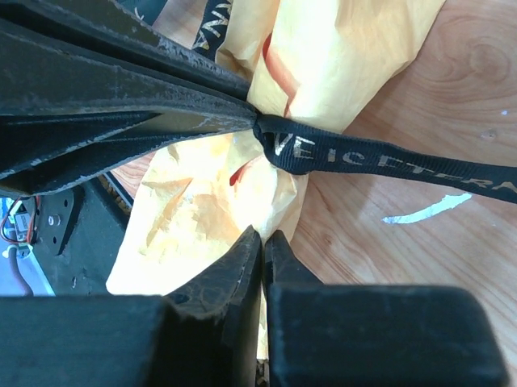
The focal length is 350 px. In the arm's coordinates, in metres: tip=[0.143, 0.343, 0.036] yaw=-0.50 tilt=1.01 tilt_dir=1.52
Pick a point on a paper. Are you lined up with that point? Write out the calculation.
Paper: pixel (319, 50)
Going straight down, the gripper lands at: (294, 228)
Offset right in the image ~ 0.045 m
Offset up in the image ~ 0.058 m
Image right, in the arm's axes = (cos(yaw), sin(yaw)) = (cos(-0.50), sin(-0.50)) = (0.878, -0.479)
Image up, in the arm's axes = (-sin(yaw), cos(yaw)) = (0.479, 0.878)
Move = offset right * image right + offset up * image up = 0.045 * (0.878, -0.479) + 0.058 * (0.479, 0.878) = (0.067, 0.029) m
Target = tip + move = (0.143, 0.343) + (0.067, 0.029) = (0.210, 0.372) m
Distance to move = sqrt(0.067**2 + 0.029**2) = 0.073 m
Lined up (within 0.02 m)? 0.073 >= 0.02, so no
